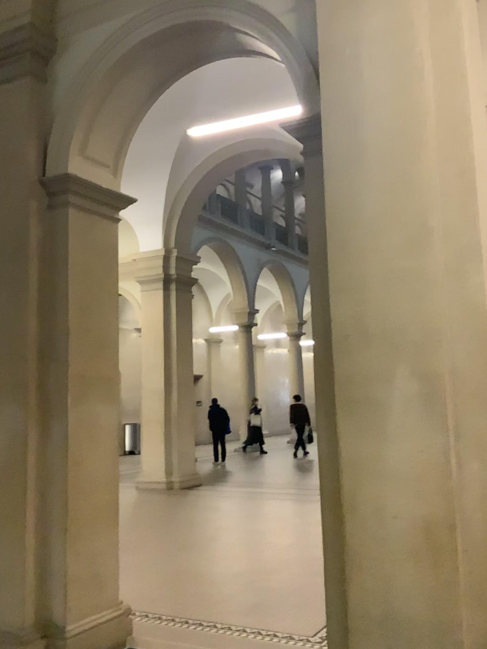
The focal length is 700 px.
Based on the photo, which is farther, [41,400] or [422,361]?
[41,400]

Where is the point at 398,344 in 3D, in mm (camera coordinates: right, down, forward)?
(744, 96, 3387)

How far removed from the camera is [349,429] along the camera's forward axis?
356 cm

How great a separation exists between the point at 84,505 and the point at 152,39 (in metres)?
3.11

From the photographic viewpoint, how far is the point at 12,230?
4772mm

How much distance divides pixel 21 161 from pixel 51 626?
9.99ft

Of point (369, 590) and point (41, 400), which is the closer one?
point (369, 590)

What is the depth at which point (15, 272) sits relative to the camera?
186 inches

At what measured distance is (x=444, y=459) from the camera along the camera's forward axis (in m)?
3.26

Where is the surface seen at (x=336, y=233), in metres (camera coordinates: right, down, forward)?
(0.48, -0.47, 3.59)

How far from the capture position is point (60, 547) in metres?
4.52

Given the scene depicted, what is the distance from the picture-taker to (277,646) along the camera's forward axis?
4.51 metres

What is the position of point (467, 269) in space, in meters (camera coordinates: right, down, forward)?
(1.10, -0.27, 3.45)

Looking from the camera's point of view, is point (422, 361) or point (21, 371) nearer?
point (422, 361)

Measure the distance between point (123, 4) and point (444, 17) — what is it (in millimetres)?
2223

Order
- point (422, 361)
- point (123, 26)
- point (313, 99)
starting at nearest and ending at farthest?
point (422, 361), point (313, 99), point (123, 26)

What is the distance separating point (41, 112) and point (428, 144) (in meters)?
2.74

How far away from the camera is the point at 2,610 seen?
442cm

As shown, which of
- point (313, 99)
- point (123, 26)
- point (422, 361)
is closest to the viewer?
point (422, 361)

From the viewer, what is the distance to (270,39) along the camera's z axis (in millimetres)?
4091

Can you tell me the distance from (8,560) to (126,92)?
3237 millimetres

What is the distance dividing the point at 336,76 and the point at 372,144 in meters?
0.45

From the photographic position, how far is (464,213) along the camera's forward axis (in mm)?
3521
